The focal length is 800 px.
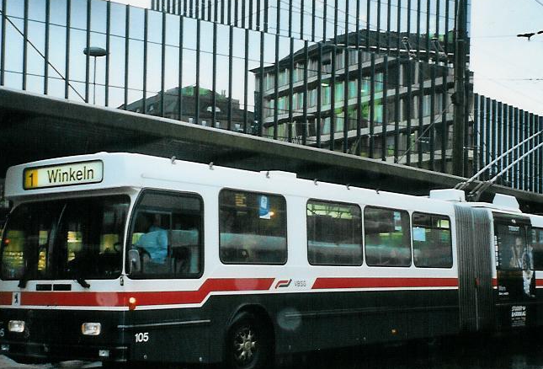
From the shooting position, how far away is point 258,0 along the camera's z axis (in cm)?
4757

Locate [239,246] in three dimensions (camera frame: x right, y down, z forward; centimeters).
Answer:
(-43, 83, 1069)

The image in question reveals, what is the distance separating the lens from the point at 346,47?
1904 inches

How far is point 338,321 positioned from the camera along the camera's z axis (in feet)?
40.2

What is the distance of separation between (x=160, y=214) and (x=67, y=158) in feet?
4.51

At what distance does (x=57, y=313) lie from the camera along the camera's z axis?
31.3ft

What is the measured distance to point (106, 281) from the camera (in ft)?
30.5

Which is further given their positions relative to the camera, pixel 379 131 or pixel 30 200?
pixel 379 131

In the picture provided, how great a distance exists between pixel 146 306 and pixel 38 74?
64.5 feet

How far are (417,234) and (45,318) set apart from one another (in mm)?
7023

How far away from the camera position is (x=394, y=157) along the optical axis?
46618 millimetres

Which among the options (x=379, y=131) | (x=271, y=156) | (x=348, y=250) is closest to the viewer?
(x=348, y=250)

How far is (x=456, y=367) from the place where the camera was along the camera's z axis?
12681 mm

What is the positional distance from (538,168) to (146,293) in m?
14.7

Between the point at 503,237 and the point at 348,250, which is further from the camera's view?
the point at 503,237

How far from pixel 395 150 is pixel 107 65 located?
1892 centimetres

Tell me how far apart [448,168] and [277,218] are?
33.2m

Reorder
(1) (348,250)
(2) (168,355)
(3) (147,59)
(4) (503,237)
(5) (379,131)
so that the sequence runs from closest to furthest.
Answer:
1. (2) (168,355)
2. (1) (348,250)
3. (4) (503,237)
4. (3) (147,59)
5. (5) (379,131)

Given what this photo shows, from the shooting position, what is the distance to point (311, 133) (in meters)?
46.7

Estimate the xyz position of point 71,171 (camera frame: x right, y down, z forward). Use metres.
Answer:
(-2.46, -0.16, 9.89)

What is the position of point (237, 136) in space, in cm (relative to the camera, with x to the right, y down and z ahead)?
(-80, -113, 1889)

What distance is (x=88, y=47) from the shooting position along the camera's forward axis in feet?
110
